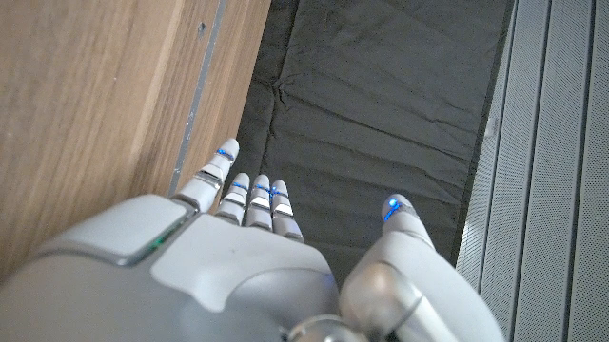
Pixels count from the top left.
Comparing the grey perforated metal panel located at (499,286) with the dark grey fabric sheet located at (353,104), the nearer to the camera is the dark grey fabric sheet.
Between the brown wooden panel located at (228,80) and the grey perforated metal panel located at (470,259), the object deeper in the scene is the grey perforated metal panel.
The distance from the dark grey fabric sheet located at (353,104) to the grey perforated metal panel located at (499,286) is 1414 millimetres.
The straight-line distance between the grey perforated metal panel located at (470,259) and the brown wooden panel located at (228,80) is 1819 millimetres.
